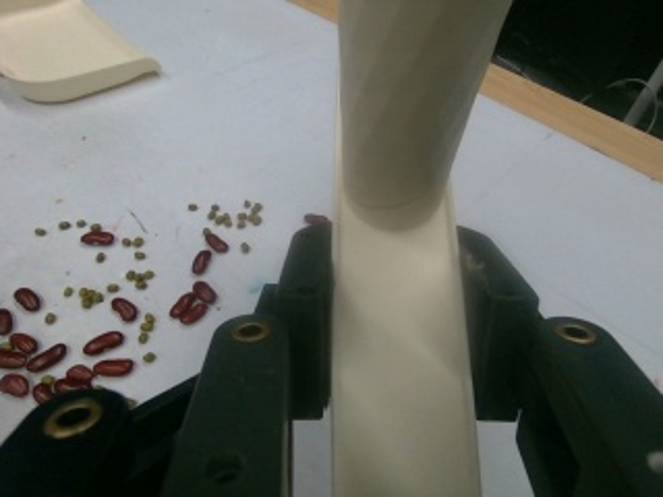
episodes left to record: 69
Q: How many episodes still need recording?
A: 69 episodes
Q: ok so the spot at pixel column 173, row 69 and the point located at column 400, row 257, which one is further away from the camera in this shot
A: spot at pixel column 173, row 69
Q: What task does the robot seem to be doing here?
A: Probably sweeping or scooping up scattered beans
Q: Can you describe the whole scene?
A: A black two-jaw gripper is holding a cream-colored piece with a thick rounded part at its far end. On the left of the pale tabletop are scattered dark red beans and small green beans, with a cream scoop-like piece at the top left. A wooden edge runs along the far side of the table, with a dark area beyond it.
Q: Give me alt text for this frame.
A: A dark gripper holds a cream-colored tool above a pale table scattered with red beans and small green beans.
